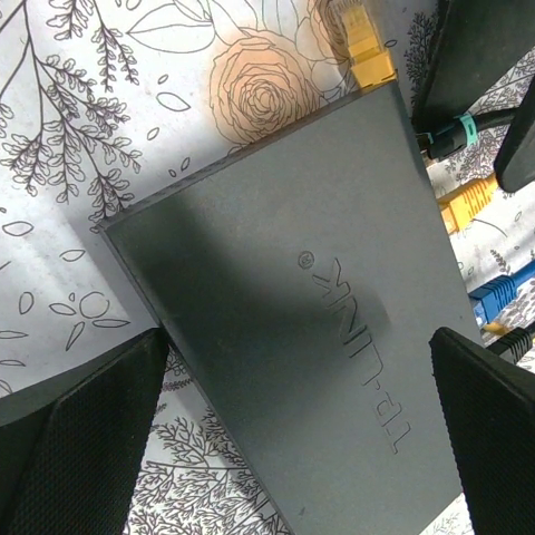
Operator: Along the gripper's forward direction, how far do the fingertips have left to the yellow plug at x=466, y=201?
Robot: Approximately 5.8 cm
Operator: Operator check: the yellow plug at x=466, y=201 left or right of TCP?
Robot: Right
